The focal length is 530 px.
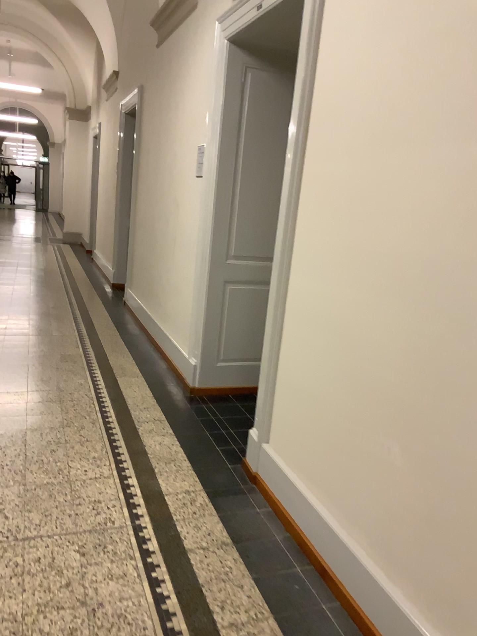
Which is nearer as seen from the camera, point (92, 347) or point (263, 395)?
point (263, 395)

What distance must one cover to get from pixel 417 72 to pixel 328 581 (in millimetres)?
1815

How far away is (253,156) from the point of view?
3.50 meters

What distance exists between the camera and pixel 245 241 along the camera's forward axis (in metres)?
3.63

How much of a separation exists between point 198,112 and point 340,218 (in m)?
2.37

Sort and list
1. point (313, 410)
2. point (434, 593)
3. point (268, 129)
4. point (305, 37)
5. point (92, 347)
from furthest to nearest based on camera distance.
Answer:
point (92, 347)
point (268, 129)
point (305, 37)
point (313, 410)
point (434, 593)

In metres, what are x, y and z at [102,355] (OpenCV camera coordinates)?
(-1.14, 0.37, 4.43)

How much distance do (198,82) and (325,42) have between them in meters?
2.02

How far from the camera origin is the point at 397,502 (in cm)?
171

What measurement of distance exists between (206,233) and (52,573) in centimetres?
222

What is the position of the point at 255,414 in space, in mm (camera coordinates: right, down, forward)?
(95, 538, 2730)

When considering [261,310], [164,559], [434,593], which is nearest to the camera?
[434,593]

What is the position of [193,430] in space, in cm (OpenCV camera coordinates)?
(-26, 72, 318)

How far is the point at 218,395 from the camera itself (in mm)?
3770

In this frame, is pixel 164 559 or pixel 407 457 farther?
pixel 164 559

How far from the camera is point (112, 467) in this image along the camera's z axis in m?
2.65

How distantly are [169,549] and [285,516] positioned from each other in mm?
552

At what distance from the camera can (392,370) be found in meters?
1.75

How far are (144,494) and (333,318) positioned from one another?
1.20m

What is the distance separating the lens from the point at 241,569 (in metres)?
2.02

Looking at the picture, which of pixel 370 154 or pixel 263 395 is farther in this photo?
pixel 263 395

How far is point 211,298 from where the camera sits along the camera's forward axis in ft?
11.7

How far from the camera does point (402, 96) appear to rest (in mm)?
1722
